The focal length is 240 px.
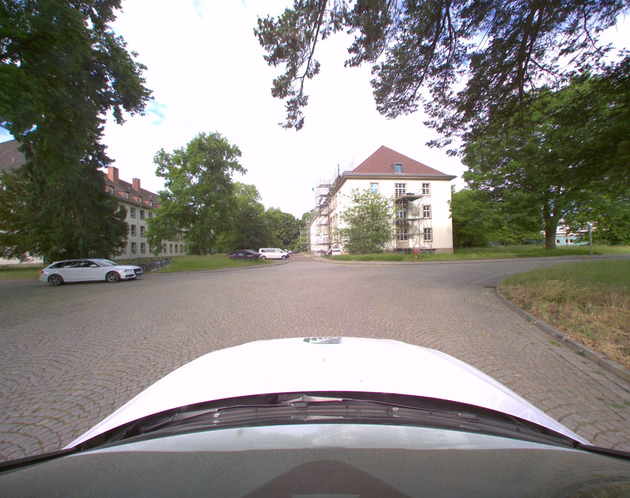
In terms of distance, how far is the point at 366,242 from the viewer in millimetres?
30718

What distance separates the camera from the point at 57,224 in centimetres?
2171

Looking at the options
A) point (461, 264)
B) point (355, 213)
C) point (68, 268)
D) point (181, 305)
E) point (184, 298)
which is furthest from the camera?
point (355, 213)

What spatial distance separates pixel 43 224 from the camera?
21300 millimetres

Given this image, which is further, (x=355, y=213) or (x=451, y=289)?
(x=355, y=213)

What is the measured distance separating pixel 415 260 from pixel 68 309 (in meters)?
23.5

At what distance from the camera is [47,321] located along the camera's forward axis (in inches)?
236

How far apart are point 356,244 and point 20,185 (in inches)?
1333

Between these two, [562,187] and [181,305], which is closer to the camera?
[562,187]

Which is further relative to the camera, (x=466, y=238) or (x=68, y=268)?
(x=466, y=238)

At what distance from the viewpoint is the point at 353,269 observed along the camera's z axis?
1726 cm

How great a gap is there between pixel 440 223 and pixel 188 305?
124 feet

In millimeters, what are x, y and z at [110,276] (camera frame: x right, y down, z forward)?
(-11935, 1601, 13451)

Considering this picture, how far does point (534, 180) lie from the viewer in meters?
5.02

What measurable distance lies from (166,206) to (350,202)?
30.0 m

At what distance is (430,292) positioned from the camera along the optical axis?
25.8ft

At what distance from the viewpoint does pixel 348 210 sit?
3493 centimetres

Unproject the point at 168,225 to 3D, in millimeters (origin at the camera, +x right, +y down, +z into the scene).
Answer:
(-23900, -3504, 37376)

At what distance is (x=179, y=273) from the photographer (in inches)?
782

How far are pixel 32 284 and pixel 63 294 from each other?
8607mm

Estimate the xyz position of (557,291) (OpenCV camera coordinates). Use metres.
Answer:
(5.50, 1.00, 5.45)

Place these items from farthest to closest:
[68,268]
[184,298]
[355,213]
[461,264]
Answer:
[355,213] > [461,264] > [68,268] > [184,298]

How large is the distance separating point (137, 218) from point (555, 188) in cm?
6135
